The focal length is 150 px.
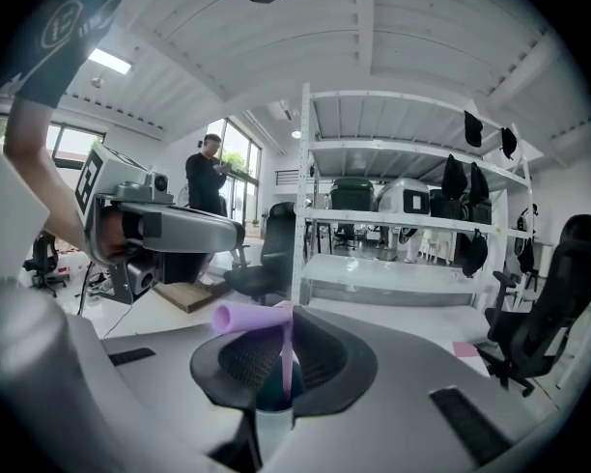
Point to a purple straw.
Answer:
(246,318)

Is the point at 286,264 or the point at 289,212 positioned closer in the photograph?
the point at 286,264

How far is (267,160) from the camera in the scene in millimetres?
5846

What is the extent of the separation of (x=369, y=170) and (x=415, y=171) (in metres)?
0.394

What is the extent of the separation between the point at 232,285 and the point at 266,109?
532.4 cm

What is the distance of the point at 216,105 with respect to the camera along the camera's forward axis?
1.578m

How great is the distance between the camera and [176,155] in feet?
8.219

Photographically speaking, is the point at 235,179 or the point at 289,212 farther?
the point at 235,179

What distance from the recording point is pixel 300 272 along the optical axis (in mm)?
887

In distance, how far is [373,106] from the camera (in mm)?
766

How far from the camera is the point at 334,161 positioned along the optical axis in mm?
1005

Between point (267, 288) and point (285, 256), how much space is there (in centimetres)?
31.9

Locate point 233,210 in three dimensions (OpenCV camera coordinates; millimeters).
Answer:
(-2248, -920, 4986)

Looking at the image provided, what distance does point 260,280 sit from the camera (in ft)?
3.837

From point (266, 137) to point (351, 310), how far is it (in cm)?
627.6

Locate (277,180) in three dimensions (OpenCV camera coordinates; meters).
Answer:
(-0.818, -2.593, 6.401)

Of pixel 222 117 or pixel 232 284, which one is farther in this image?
pixel 222 117

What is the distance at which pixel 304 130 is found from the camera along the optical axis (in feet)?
2.637
